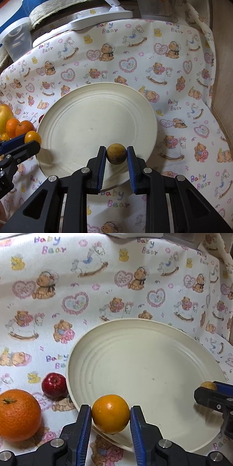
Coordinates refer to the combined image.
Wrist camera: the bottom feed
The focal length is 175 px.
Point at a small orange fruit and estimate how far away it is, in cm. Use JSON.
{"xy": [110, 413], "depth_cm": 11.1}
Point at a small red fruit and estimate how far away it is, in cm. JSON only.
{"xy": [53, 385], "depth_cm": 17.0}
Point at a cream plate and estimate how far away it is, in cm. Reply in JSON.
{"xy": [146, 357], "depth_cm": 22.8}
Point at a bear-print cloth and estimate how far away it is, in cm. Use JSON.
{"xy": [19, 295], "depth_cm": 17.8}
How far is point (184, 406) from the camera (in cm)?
18.3
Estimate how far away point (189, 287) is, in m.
0.264
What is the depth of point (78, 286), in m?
0.204
